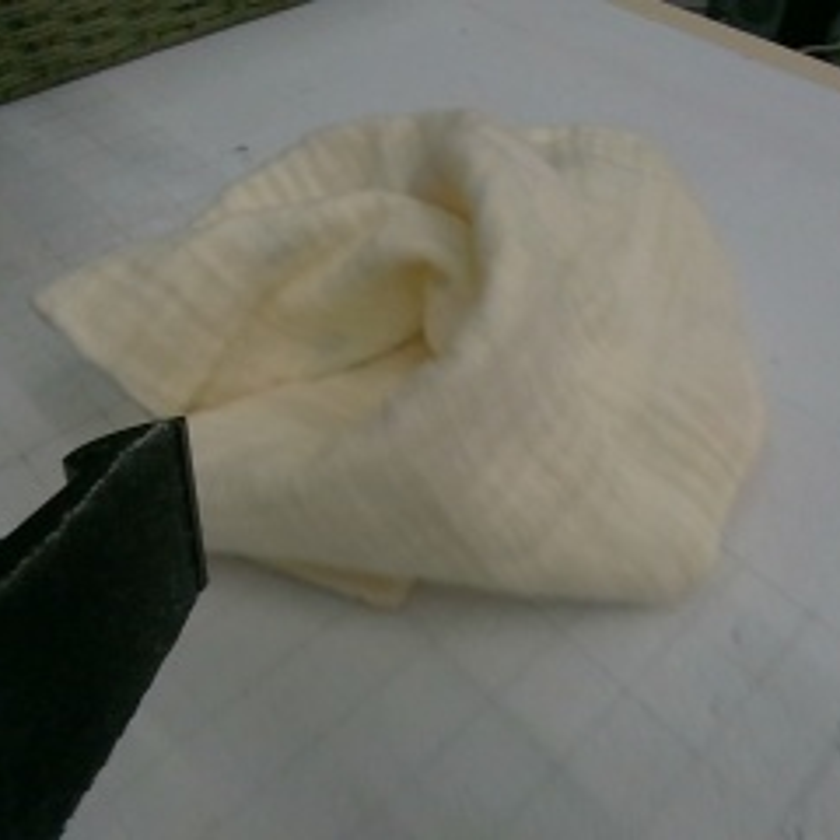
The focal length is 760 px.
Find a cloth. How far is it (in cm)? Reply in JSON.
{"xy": [502, 316], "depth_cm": 14.9}
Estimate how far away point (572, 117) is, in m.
0.344
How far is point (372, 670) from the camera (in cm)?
17.3
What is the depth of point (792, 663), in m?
0.176
